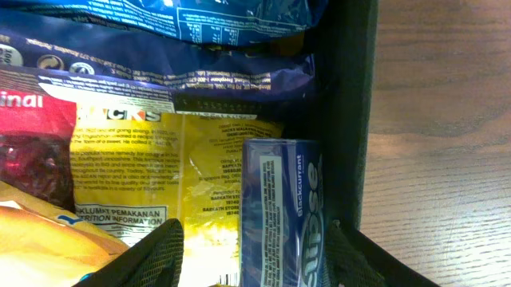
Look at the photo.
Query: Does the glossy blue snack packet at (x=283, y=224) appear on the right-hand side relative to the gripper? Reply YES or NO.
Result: YES
